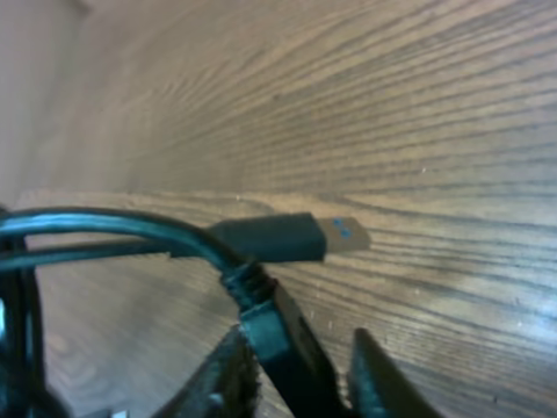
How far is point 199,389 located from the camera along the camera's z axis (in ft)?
0.207

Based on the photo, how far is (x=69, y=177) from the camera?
563 millimetres

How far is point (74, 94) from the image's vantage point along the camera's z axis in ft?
2.214

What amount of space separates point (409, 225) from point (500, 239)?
40 mm

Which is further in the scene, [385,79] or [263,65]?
[263,65]

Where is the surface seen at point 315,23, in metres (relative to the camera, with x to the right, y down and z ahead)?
(0.026, -0.130, 0.261)

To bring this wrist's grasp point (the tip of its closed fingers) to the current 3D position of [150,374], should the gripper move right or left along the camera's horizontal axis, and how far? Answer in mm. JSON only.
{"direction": "left", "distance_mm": 101}

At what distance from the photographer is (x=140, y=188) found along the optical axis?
384 mm

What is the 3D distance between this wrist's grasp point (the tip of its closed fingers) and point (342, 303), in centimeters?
9.5

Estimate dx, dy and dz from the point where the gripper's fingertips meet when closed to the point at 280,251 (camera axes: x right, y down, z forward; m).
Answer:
(-0.007, -0.023, 0.010)

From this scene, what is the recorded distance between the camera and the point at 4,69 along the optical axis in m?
0.725

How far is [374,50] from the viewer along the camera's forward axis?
21.6 centimetres

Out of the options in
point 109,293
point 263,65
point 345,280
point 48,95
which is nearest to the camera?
point 345,280

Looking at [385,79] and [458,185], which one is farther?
[385,79]

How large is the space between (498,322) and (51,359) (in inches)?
17.85

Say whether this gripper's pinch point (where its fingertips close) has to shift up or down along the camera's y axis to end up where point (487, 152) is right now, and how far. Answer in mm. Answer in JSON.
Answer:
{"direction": "up", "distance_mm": 58}

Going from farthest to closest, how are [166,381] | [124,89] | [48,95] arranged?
[48,95]
[124,89]
[166,381]

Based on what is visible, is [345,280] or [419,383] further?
[345,280]

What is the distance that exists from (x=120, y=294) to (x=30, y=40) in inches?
25.61

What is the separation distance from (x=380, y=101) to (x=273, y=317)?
16.1 centimetres

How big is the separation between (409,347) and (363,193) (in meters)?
0.078

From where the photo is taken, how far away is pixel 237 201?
0.880ft

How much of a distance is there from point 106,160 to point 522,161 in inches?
17.86

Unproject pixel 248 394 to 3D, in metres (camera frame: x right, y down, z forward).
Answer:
(-0.006, 0.038, 0.079)

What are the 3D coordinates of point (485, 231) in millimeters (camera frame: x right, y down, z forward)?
(85, 9, 147)

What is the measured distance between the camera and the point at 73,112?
0.648m

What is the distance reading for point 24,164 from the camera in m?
0.756
